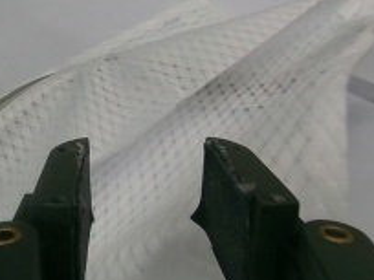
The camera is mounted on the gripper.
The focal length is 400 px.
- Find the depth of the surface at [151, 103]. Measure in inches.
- Roughly 9 inches.
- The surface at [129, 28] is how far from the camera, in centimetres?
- Roughly 28 centimetres.
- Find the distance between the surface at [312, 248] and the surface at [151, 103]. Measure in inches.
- Roughly 6 inches.
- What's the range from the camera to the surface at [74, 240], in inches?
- Roughly 3 inches.
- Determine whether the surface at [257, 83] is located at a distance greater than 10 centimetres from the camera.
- Yes.
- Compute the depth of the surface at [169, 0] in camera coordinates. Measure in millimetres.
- Roughly 295 millimetres.
